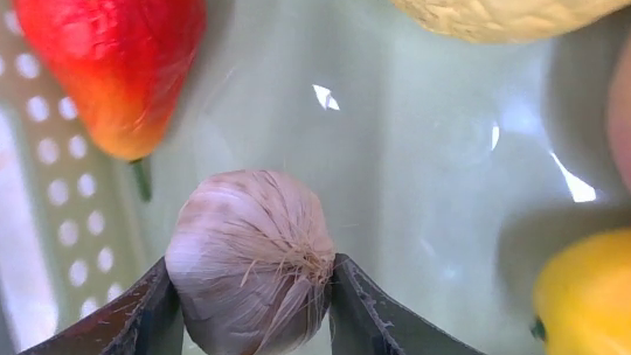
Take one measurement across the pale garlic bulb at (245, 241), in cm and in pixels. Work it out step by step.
Physical size: about 5.0 cm
Edge pixels: (223, 173), (282, 354)
Apparent size = sqrt((282 - 223)^2 + (354 - 173)^2) = 190 px
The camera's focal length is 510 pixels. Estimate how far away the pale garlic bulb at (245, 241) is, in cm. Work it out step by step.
Distance from the camera = focal length * physical size / apparent size = 510 * 5.0 / 190 = 13.4 cm
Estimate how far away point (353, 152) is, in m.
0.188
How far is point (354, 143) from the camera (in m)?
0.187
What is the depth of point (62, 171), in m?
0.180
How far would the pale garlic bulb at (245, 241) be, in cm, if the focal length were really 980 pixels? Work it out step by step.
Distance from the camera = focal length * physical size / apparent size = 980 * 5.0 / 190 = 25.8 cm
